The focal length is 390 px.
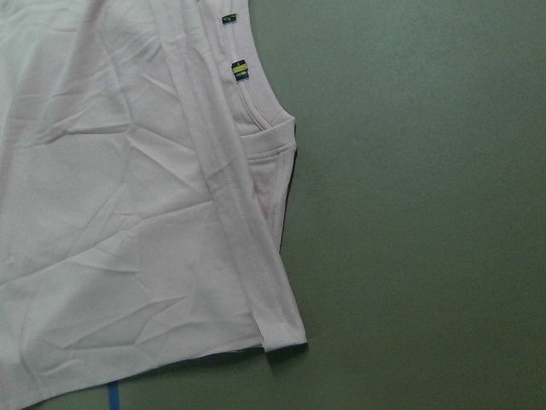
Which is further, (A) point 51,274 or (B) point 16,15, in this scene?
(B) point 16,15

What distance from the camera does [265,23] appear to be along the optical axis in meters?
0.319

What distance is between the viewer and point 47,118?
14.61 inches

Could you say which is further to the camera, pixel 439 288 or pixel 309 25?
pixel 309 25

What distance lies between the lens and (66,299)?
1.074 ft

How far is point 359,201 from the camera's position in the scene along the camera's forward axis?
0.891 feet

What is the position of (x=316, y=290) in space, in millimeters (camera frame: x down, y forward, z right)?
(60, 270, 29)

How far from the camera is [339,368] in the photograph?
25.6cm

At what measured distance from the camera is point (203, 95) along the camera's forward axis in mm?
319

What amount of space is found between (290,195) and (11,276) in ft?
0.860

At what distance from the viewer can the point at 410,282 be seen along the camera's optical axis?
25.3cm

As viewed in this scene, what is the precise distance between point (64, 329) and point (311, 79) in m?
0.282

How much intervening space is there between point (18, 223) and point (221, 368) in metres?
0.233

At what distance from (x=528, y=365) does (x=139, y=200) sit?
29.1cm

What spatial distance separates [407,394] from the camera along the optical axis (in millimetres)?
242

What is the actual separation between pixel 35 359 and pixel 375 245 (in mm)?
291

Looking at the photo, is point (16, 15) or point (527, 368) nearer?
point (527, 368)

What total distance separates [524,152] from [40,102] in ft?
1.337

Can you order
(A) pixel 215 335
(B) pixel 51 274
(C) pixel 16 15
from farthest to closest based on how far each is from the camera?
(C) pixel 16 15
(B) pixel 51 274
(A) pixel 215 335

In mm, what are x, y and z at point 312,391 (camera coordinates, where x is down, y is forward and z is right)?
(123, 259, 25)

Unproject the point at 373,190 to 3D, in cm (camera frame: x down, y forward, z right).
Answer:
(-0.9, 27.0, 6.8)

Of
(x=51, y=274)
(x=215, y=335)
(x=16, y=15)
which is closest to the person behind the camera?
(x=215, y=335)

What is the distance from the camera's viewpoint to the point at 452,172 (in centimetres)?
25.6
